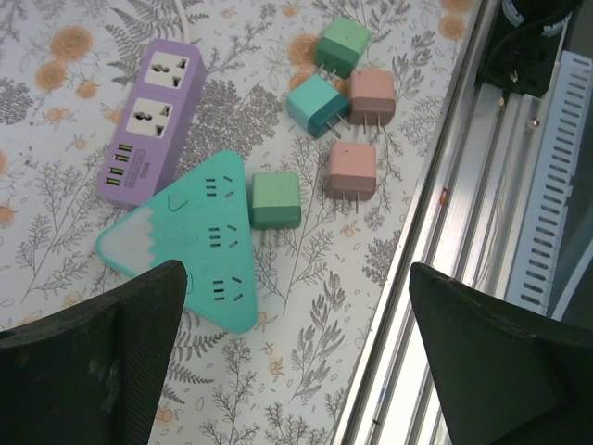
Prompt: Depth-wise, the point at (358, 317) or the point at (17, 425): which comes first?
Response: the point at (17, 425)

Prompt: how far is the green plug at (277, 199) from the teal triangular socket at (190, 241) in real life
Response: about 78 mm

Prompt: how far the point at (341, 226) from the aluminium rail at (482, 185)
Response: about 143 mm

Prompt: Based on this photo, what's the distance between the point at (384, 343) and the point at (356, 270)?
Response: about 66 mm

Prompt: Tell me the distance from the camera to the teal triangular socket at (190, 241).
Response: about 283 mm

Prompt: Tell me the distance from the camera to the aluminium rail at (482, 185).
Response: about 345 mm

